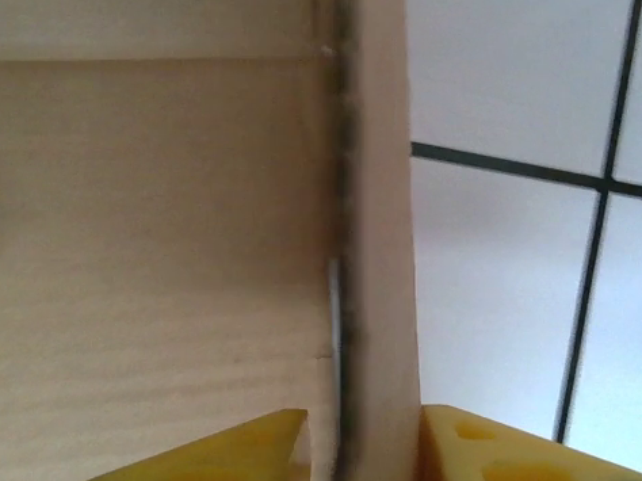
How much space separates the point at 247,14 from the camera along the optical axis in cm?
13.0

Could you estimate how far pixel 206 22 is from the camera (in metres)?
0.129

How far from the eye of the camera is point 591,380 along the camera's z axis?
0.492 ft

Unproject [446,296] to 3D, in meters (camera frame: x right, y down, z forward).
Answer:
(0.034, 0.015, 0.142)

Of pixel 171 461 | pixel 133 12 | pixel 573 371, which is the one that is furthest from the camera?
pixel 573 371

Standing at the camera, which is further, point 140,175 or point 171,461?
point 140,175

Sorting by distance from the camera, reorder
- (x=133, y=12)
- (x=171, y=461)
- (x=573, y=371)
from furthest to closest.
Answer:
1. (x=573, y=371)
2. (x=133, y=12)
3. (x=171, y=461)

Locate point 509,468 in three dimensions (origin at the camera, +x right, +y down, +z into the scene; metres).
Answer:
(0.025, 0.030, 0.068)

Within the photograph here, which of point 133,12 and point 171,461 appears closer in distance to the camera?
point 171,461

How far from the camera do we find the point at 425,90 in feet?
0.450

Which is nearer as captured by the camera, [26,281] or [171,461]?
[171,461]

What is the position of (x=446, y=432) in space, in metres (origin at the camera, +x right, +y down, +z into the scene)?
(0.018, 0.028, 0.077)

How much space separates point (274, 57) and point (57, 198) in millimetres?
61

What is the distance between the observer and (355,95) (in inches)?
5.21

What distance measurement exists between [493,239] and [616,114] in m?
0.050

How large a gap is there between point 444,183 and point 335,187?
3.0 centimetres

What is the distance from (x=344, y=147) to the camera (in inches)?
5.28

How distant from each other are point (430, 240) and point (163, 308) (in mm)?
70

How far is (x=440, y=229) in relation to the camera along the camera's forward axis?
0.141 meters

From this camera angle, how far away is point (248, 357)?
0.448 ft

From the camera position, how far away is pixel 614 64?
0.143m

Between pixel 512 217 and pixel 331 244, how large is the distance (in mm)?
51
